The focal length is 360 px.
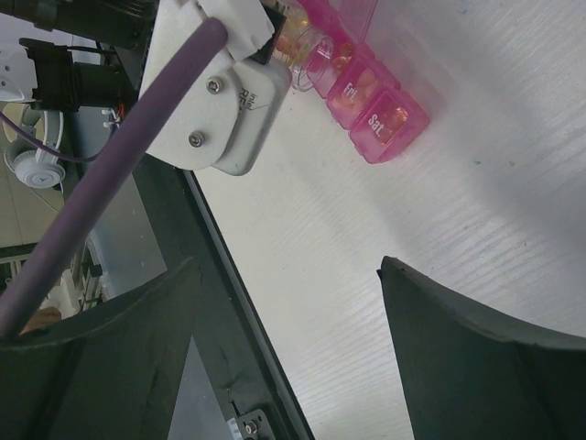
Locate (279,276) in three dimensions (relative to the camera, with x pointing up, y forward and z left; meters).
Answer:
(-0.047, 0.329, 0.013)

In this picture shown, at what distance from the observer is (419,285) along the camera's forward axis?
0.110 metres

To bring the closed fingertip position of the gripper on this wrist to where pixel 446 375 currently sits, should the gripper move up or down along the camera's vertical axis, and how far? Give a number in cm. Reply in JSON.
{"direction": "down", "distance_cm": 2.0}

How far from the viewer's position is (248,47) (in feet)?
0.336

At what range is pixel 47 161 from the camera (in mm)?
844

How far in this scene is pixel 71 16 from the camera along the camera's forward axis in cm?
14.9

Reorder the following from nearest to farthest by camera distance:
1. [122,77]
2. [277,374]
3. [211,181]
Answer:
[277,374], [211,181], [122,77]

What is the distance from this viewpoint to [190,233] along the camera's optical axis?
0.448 metres

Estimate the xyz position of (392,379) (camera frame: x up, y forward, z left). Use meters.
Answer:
(-0.109, 0.249, -0.069)

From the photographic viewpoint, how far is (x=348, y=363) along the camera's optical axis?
0.280m

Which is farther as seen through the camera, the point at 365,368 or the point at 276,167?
the point at 276,167

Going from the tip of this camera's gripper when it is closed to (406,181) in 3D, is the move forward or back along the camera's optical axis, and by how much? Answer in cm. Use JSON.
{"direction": "forward", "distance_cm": 7.0}

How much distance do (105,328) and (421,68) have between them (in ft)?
0.662

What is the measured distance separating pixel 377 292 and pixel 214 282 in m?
0.228

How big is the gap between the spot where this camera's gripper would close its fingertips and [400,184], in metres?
0.109

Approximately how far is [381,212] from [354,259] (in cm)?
4.3

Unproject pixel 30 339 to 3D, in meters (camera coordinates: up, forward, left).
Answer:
(-0.023, 0.070, 0.052)

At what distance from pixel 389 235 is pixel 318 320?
0.107 m

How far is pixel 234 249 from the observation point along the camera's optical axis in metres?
0.382

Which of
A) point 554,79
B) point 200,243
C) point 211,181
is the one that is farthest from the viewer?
point 200,243

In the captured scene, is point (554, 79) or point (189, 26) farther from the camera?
point (554, 79)

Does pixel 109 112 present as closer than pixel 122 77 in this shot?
No

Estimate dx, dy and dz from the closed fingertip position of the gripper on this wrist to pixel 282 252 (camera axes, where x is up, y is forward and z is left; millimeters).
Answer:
(-7, 171, 9)

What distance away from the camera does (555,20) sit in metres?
0.155

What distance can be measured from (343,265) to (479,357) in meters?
0.196

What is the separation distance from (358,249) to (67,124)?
34.43 inches

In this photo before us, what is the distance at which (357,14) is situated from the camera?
0.226 meters
